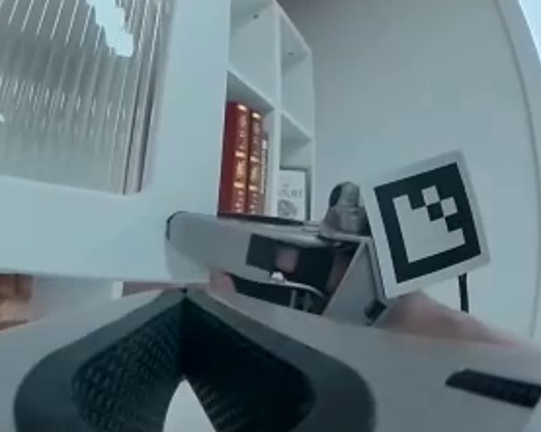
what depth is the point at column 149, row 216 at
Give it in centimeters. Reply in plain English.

The depth of the point at column 149, row 216 is 19.9 cm.

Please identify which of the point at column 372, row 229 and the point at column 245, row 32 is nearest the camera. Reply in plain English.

Between the point at column 372, row 229 and the point at column 245, row 32, the one closer to the camera is the point at column 372, row 229.

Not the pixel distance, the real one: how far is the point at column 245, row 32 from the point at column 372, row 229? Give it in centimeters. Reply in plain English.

Straight-line distance, the point at column 245, row 32 to the point at column 372, row 229: 73.4 cm.

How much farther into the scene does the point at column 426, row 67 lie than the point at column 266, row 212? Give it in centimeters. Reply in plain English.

From the camera, the point at column 426, row 67 is more distant than the point at column 266, row 212 by 38.9 cm.

